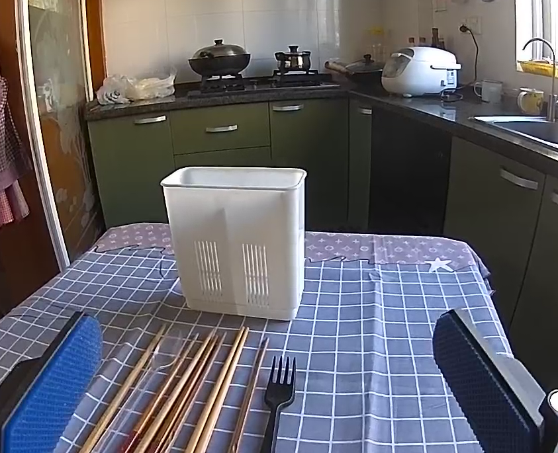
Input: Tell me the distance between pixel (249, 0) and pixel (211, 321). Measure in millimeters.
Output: 2207
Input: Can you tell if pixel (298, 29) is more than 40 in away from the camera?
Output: yes
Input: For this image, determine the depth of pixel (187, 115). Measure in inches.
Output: 72
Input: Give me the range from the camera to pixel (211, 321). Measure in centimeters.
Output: 45
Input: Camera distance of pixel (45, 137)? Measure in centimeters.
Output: 130
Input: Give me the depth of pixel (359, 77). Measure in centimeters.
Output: 201
